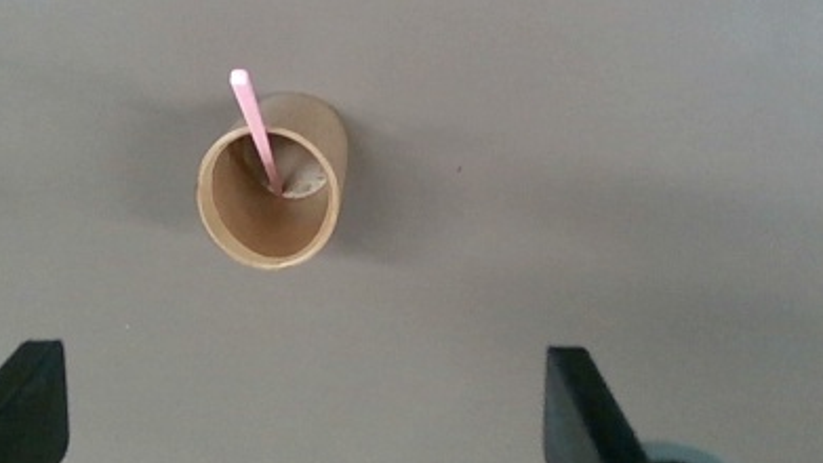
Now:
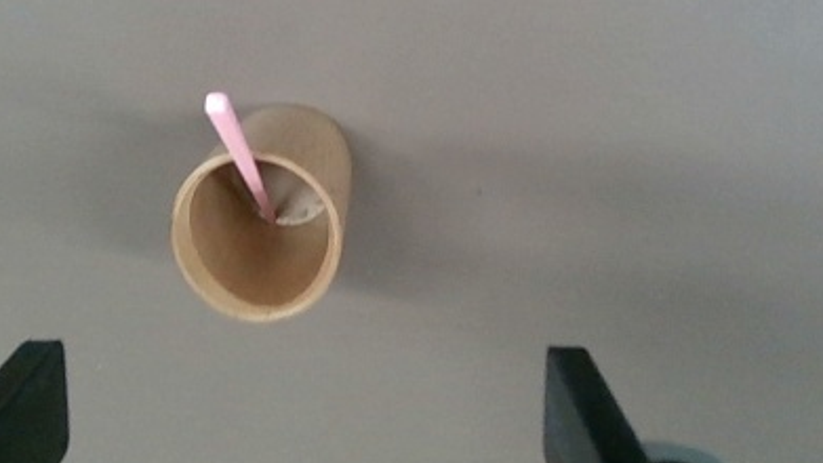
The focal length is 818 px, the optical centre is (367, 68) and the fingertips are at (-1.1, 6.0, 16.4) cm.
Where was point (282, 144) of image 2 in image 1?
[288, 123]
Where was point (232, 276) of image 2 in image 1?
[246, 233]
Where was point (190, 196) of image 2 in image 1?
[212, 164]
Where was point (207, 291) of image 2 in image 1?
[225, 243]
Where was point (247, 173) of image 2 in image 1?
[260, 145]
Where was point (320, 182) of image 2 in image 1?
[322, 151]
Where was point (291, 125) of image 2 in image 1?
[295, 109]
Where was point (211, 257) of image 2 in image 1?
[228, 217]
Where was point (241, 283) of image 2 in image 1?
[253, 239]
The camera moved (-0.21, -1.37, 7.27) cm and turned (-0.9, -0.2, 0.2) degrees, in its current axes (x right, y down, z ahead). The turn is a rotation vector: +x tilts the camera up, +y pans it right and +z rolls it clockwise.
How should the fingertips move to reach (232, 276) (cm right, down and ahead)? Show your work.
Match in image 1: (246, 233)
Lens distortion: small
With the camera's turn undone = (246, 233) rotated by (0.9, 0.2, -0.2) degrees = (250, 220)
Parallax in y = 220 - 276 = -56 px
Pixels from centre = 220 - 68 = 152 px
Depth = (focal length * move down - pixels from centre * move ahead) / parallax = (818 * (-1.37) - 152 * 7.27) / (-56) = (-1120.66 - 1105.04) / (-56) = -2225.7 / (-56) = 39.7 cm
Right of the camera = (x - centre x) * depth / focal length = (232 - 367) * 39.7 / 818 = -6.6 cm
Down from the camera = (y - centre y) * depth / focal length = (276 - 68) * 39.7 / 818 = 10.1 cm
From the fingertips = (right, down, depth) - fingertips = (-6.6, 10.1, 39.7) - (-1.1, 6.0, 16.4) = (-5.5, 4.1, 23.3) cm
Between the fingers? no
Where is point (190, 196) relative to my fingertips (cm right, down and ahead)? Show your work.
Match in image 1: (212, 164)
Lens distortion: small
With the camera's turn undone = (212, 164) rotated by (0.9, 0.2, -0.2) degrees = (216, 151)
Parallax in y = 151 - 196 = -45 px
Pixels from centre = 151 - 68 = 83 px
Depth = (focal length * move down - pixels from centre * move ahead) / parallax = (818 * (-1.37) - 83 * 7.27) / (-45) = (-1120.66 - 603.41) / (-45) = -1724.07 / (-45) = 38.3 cm
Right of the camera = (x - centre x) * depth / focal length = (190 - 367) * 38.3 / 818 = -8.3 cm
Down from the camera = (y - centre y) * depth / focal length = (196 - 68) * 38.3 / 818 = 6.0 cm
From the fingertips = (right, down, depth) - fingertips = (-8.3, 6.0, 38.3) - (-1.1, 6.0, 16.4) = (-7.2, 0.0, 21.9) cm
Between the fingers? no
